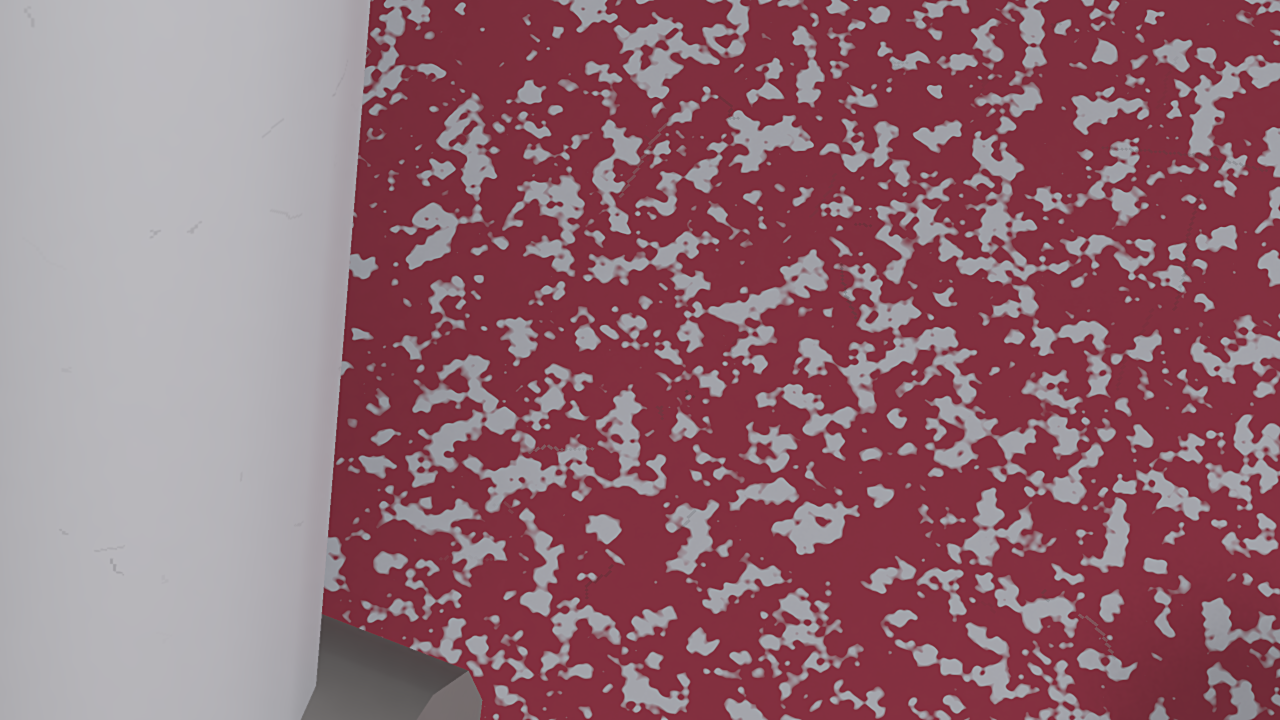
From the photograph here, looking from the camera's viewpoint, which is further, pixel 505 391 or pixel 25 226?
pixel 505 391

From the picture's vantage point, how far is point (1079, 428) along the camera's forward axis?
3.409ft

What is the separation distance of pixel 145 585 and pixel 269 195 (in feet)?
0.233

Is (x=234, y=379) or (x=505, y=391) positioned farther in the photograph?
(x=505, y=391)

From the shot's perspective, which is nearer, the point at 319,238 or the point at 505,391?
the point at 319,238

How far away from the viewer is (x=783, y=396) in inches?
41.02

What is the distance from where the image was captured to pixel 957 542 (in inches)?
40.40

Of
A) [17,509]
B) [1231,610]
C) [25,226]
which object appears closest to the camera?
[25,226]

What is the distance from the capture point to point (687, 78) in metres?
1.079

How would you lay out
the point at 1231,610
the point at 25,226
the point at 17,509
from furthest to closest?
the point at 1231,610 → the point at 17,509 → the point at 25,226

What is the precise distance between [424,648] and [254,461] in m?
0.341

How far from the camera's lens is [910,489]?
1032mm

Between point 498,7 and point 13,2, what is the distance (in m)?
0.491

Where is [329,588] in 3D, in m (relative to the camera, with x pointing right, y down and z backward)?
(-0.061, 0.045, -1.019)

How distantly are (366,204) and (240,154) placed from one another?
1.435 feet

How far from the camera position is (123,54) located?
1.983 ft

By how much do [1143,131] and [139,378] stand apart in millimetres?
459

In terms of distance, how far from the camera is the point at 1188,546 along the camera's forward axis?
1026mm

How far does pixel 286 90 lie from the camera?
62.4 cm

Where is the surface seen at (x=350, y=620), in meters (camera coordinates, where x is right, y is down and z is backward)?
(-0.057, 0.051, -1.016)

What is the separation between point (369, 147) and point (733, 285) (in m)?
0.082

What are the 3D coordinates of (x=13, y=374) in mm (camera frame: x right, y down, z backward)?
(-79, 2, -649)

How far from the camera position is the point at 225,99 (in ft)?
2.023
